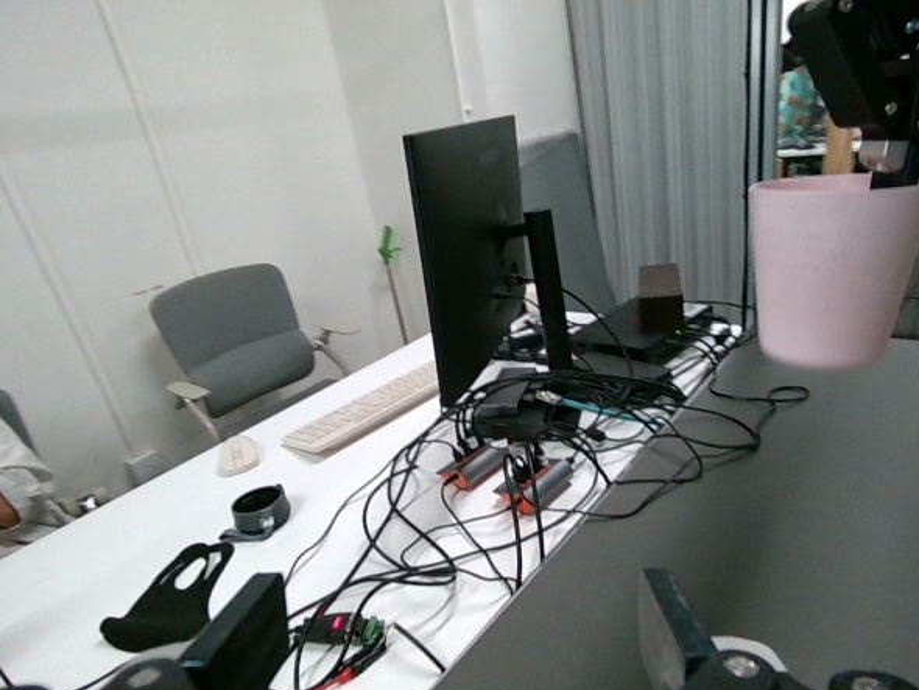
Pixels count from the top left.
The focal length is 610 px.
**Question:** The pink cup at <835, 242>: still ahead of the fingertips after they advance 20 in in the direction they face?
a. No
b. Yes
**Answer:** a.

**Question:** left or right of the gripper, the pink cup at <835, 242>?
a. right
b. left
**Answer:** a.

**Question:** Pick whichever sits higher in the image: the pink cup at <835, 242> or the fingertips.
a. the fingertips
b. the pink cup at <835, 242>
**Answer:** b.

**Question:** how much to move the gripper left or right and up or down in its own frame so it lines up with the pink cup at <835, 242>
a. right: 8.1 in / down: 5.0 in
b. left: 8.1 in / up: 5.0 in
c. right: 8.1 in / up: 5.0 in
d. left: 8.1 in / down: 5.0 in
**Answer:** c.

